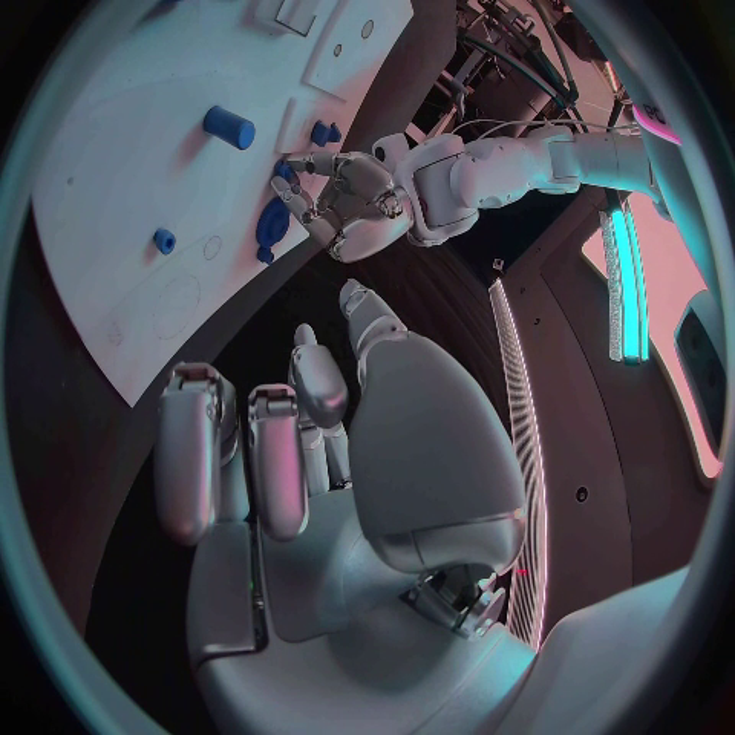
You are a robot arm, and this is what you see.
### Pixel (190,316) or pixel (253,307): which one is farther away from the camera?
Pixel (253,307)

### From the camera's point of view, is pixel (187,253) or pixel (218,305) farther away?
Pixel (218,305)

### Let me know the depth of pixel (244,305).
Approximately 0.312 meters

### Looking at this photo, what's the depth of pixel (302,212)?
Approximately 0.186 meters

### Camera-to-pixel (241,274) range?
Approximately 0.254 meters

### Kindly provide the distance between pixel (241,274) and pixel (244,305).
Approximately 0.068 meters

